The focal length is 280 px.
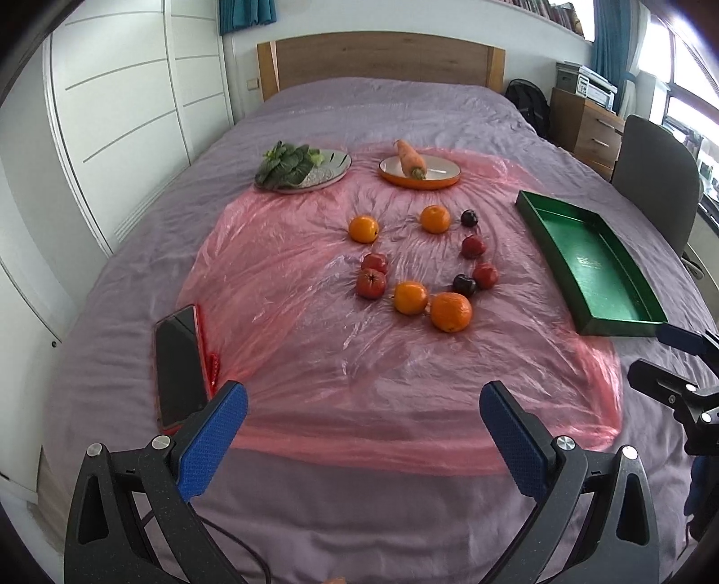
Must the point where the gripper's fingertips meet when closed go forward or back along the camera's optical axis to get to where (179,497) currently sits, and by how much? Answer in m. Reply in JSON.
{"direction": "back", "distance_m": 0.087}

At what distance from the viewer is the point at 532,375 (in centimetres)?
22.9

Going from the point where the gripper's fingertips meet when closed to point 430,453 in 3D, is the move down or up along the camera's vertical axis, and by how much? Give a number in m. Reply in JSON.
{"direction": "down", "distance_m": 0.085}

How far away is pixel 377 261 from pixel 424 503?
0.843 feet

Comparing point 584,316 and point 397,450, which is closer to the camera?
point 397,450

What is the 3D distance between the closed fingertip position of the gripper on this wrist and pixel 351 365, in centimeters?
12.3

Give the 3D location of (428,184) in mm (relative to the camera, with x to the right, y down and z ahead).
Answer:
(127, -222, 472)

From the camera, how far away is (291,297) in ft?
0.987

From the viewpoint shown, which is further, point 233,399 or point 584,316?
point 584,316

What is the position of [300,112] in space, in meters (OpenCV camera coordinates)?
(-0.260, -0.826, 0.966)

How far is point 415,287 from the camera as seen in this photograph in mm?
293

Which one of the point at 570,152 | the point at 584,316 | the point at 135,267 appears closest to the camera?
the point at 584,316

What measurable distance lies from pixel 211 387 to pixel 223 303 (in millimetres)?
105

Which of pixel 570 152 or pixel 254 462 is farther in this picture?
pixel 570 152

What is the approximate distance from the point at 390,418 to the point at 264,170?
46.7cm

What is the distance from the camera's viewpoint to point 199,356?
263 millimetres

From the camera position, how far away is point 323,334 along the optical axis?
27.3cm

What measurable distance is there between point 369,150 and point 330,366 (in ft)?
1.762

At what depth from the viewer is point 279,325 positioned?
28.0 centimetres

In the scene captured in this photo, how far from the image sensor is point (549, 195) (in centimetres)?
47.1

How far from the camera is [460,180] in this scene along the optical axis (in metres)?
0.502

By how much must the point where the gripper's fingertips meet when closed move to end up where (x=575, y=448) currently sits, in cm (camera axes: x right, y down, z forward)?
(6.6, 1.0, -7.4)

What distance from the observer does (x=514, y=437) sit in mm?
76

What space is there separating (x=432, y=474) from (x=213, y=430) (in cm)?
17.7

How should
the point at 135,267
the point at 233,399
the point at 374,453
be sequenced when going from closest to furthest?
the point at 233,399 < the point at 374,453 < the point at 135,267

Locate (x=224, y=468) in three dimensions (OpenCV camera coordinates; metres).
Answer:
(-0.122, 0.147, 0.192)

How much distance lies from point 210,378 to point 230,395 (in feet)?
0.638
